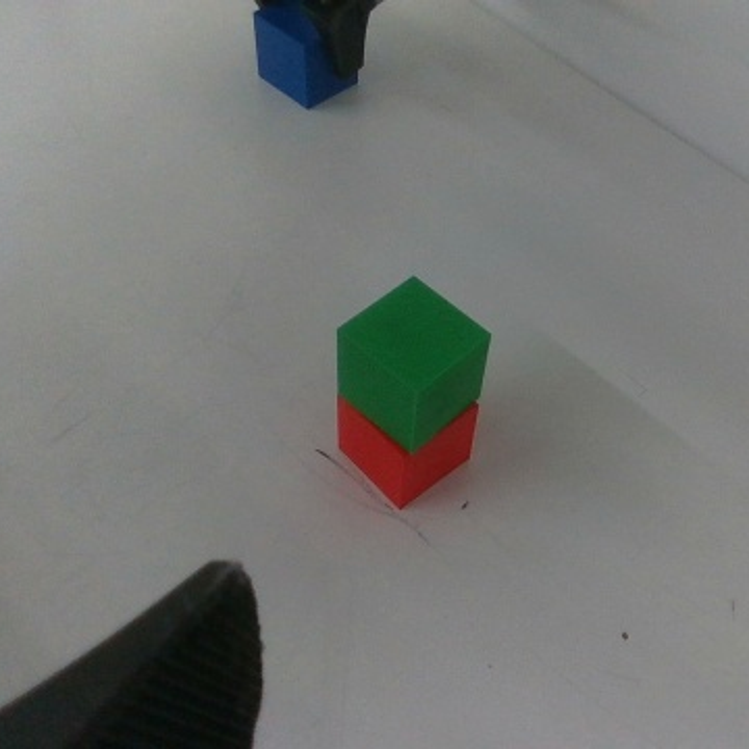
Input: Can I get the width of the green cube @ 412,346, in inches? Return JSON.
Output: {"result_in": 2.7}
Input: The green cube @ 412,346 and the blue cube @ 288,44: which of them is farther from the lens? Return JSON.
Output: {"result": "blue cube"}
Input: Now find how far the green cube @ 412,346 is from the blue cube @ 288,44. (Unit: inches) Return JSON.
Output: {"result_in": 12.3}
